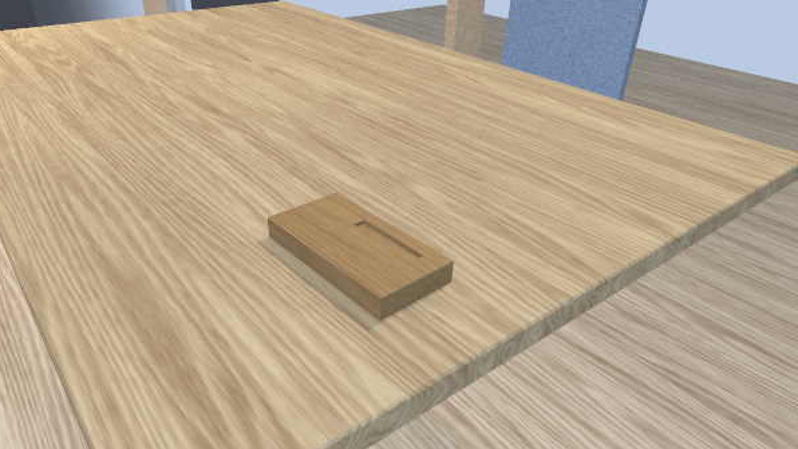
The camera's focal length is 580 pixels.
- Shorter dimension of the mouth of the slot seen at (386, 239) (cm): 1.4
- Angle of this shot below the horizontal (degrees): 30
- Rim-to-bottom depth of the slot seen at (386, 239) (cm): 0.4
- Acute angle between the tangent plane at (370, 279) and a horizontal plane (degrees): 1
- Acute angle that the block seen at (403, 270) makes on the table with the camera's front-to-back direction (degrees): 44
